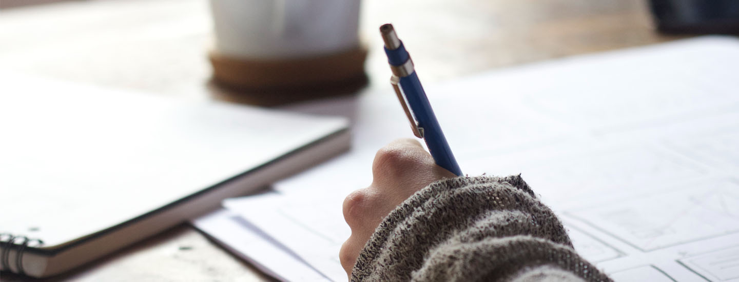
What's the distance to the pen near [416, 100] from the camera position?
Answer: 425 millimetres
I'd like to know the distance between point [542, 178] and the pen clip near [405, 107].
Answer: 169 millimetres
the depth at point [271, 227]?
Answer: 511 millimetres
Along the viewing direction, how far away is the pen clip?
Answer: 431 millimetres
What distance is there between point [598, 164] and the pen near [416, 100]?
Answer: 208 millimetres
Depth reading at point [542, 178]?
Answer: 571 millimetres
